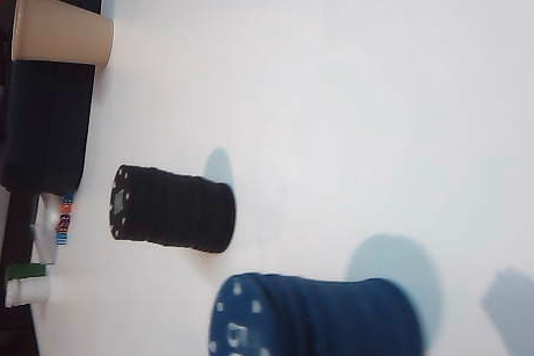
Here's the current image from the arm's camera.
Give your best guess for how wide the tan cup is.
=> About 0.061m, judging by the image.
